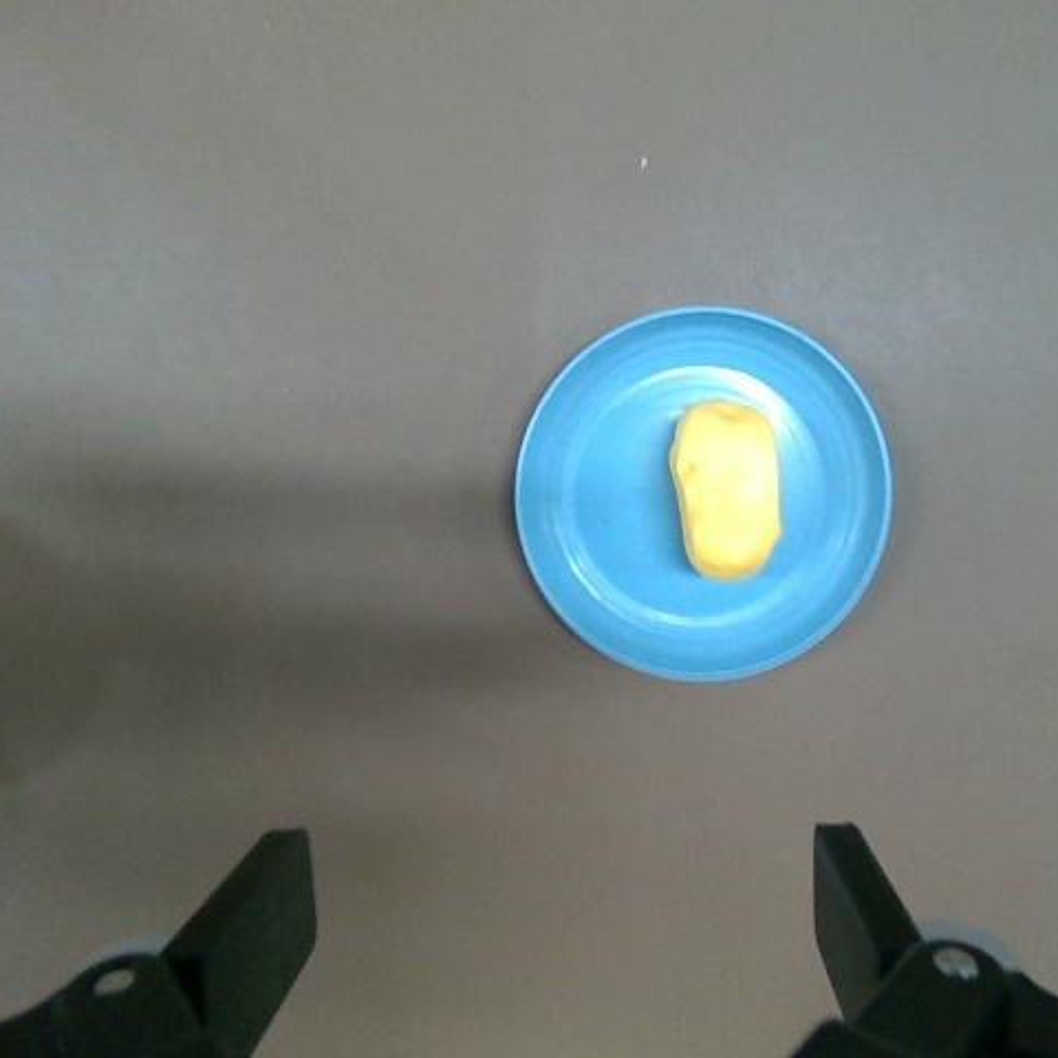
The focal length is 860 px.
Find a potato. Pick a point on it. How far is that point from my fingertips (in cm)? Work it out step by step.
Where the fingertips would meet: at (563, 843), depth ≈ 16.4 cm
Potato: at (724, 492), depth ≈ 41.9 cm
Forward = object depth - fingertip depth = 41.9 - 16.4 = 25.5 cm
Right of the fingertips ≈ 6.2 cm
Down from the fingertips ≈ -7.9 cm
Straight-line distance = √(forward² + right² + down²) = √(25.5² + 6.2² + (-7.9)²) = 27.4 cm
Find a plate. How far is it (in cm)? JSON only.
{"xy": [594, 497], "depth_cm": 46.4}
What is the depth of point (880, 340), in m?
0.453
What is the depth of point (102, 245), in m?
0.461
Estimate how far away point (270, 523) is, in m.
0.480
